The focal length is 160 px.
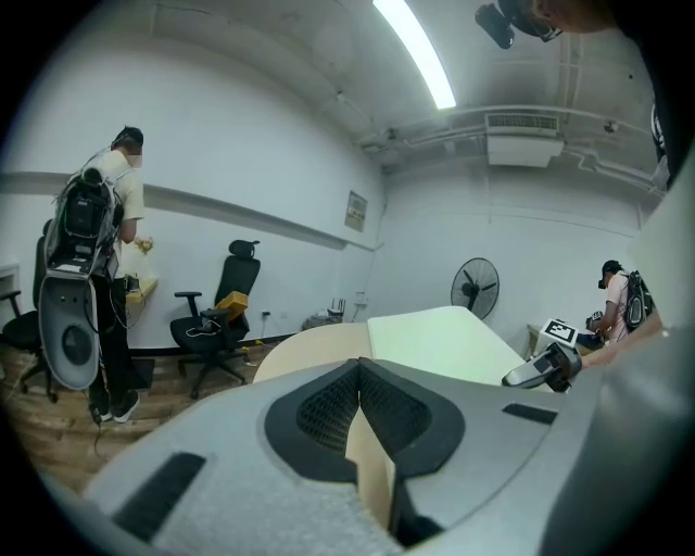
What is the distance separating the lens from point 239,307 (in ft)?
3.355

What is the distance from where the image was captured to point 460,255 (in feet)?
6.568

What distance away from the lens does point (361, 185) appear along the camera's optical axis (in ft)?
7.689

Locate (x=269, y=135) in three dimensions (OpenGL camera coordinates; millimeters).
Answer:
(-811, 1440, -1238)

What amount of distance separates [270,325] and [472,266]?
2.486 metres

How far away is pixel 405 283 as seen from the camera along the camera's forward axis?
97.35 inches

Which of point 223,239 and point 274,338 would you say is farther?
point 274,338

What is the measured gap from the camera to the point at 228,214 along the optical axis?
1259mm

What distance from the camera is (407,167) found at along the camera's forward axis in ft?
8.274

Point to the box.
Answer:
(445, 341)

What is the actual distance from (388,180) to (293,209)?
2.045 metres

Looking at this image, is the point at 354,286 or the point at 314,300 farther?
the point at 354,286

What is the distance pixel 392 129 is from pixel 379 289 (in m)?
2.332

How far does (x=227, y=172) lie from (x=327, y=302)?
1967mm

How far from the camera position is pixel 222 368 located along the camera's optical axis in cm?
102.8

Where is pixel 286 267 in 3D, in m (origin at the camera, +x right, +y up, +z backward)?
(-0.741, 0.122, -1.812)

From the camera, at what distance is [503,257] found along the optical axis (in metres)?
1.656

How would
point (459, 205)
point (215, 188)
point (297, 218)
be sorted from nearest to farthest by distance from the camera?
point (215, 188) < point (297, 218) < point (459, 205)
